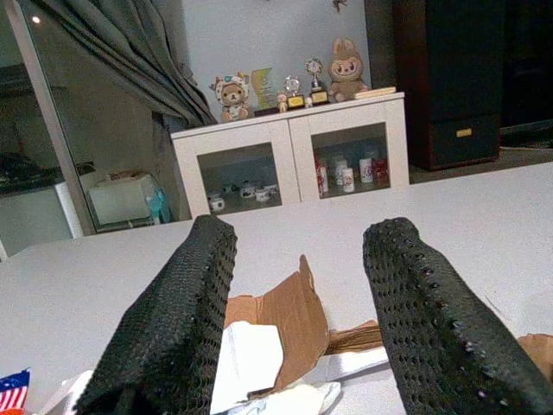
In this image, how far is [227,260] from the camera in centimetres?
9.5

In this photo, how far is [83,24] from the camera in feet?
3.96

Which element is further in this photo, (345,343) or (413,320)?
(345,343)

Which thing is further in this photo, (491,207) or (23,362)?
(491,207)

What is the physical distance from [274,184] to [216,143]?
0.22 meters

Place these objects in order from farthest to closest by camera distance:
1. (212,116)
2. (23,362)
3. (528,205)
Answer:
(212,116) → (528,205) → (23,362)

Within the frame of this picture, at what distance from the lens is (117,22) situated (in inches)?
47.54

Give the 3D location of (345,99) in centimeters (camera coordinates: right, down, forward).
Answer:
(25.4, -37.6, 127.6)

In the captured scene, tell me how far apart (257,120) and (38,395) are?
87.7 centimetres

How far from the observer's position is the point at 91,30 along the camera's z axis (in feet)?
3.99

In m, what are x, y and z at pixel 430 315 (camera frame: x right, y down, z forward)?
(0.029, 0.021, 0.065)

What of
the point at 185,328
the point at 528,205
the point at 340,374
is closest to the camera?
the point at 185,328

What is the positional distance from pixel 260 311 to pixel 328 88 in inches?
44.32

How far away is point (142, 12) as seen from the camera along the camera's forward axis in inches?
46.59

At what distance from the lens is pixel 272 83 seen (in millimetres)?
1282

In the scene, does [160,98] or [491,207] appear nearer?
[491,207]

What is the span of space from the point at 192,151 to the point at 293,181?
0.33m

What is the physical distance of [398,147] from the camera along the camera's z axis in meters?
1.08

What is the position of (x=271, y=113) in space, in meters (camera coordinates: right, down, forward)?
(-0.013, -0.327, 1.283)

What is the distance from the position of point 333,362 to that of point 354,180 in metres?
0.95

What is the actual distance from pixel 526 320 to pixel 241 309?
0.805ft

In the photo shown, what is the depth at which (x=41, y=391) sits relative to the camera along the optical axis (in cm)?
31.4

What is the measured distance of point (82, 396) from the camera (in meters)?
0.06
